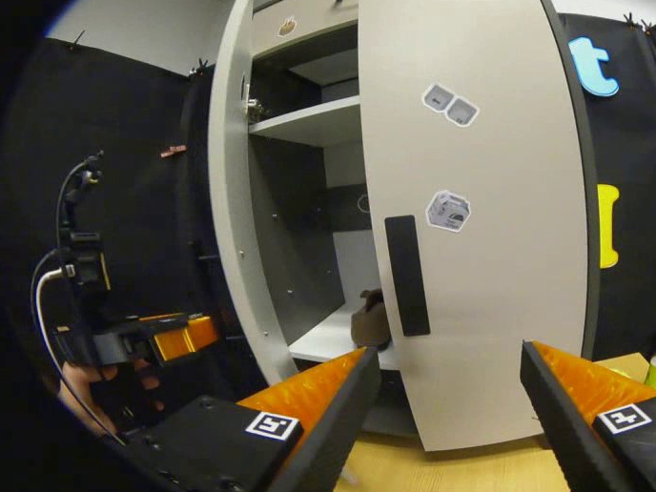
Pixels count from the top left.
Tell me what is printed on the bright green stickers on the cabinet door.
The stickers on the cabinet door are gray and white, not bright green.
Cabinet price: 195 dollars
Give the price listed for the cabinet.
195 dollars
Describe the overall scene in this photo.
A tall, light-colored cabinet stands partly open, with shelves inside and a brown item resting on one of the lower ones. Black fabric hangs on both sides, with bright blue and yellow shapes on the right. Gripper jaws with orange pads reach in from the bottom, and a hand holds a similar device at the left.
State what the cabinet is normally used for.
A cabinet is normally used for storing things on shelves behind a door.
please estimate depth for the brown shoe seen at [371, 322]
50.5 cm
What's the as-the-crow-flies distance from the brown shoe seen at [371, 322] to the surface at [302, 84]?
58.1 cm
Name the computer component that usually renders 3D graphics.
The graphics card (GPU)
